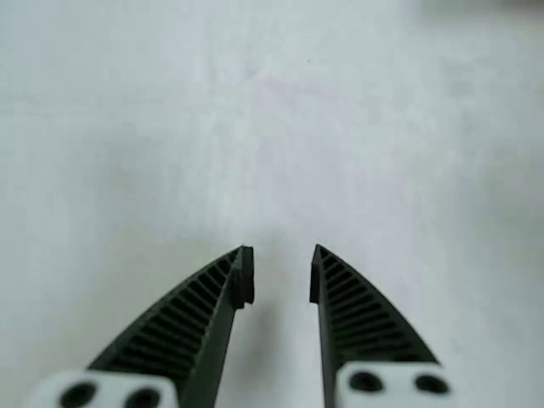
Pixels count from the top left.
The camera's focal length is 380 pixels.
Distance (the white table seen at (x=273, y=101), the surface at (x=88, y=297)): 12.3 centimetres
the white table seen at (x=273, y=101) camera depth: 18.4 centimetres
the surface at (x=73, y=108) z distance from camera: 21.0 centimetres
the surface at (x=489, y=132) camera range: 15.7 centimetres
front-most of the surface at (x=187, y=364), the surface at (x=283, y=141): the surface at (x=187, y=364)
